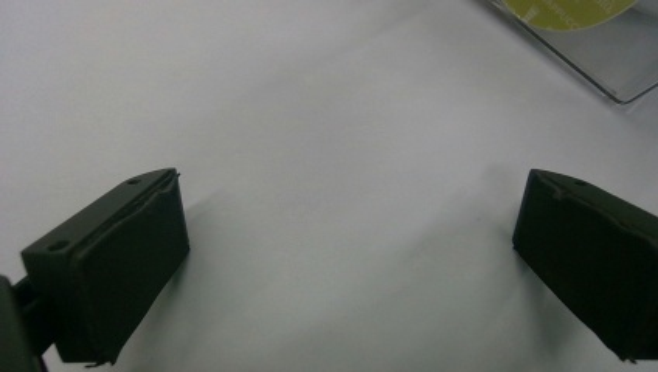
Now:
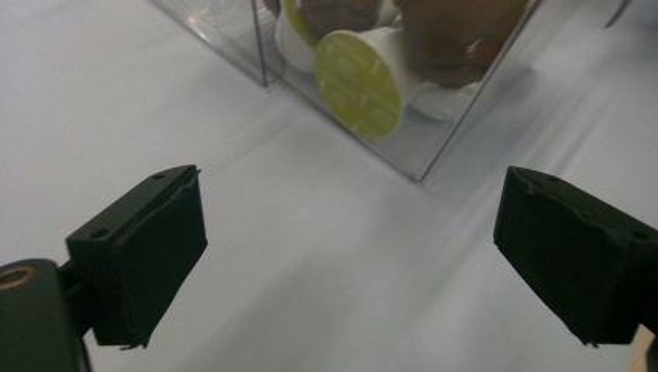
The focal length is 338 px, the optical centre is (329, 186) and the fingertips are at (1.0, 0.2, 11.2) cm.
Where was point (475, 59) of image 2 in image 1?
out of view
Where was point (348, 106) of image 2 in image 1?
out of view
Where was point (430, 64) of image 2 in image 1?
out of view
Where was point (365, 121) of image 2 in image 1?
[558, 2]
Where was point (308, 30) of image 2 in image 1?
out of view
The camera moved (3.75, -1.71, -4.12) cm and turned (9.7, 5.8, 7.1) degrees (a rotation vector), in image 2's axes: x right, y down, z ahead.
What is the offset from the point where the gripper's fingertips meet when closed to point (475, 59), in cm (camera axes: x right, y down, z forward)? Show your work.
In image 1: out of view, so can't triangulate
Estimated depth ≈ 12.1 cm
Right of the camera = (x - centre x) * depth / focal length = (475 - 329) * 12.1 / 338 = 5.2 cm
Down from the camera = (y - centre y) * depth / focal length = (59 - 186) * 12.1 / 338 = -4.5 cm
Offset = (right, down, depth) - fingertips = (5.2, -4.5, 12.1) - (1.0, 0.2, 11.2) = (4.2, -4.7, 0.9) cm
Would closing now pinch that exact spot? no
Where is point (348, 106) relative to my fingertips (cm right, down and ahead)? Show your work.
In image 1: out of view, so can't triangulate
Estimated depth ≈ 16.8 cm
Right of the camera = (x - centre x) * depth / focal length = (348 - 329) * 16.8 / 338 = 0.9 cm
Down from the camera = (y - centre y) * depth / focal length = (106 - 186) * 16.8 / 338 = -4.0 cm
Offset = (right, down, depth) - fingertips = (0.9, -4.0, 16.8) - (1.0, 0.2, 11.2) = (-0.1, -4.2, 5.6) cm
Would closing now pinch that exact spot? no
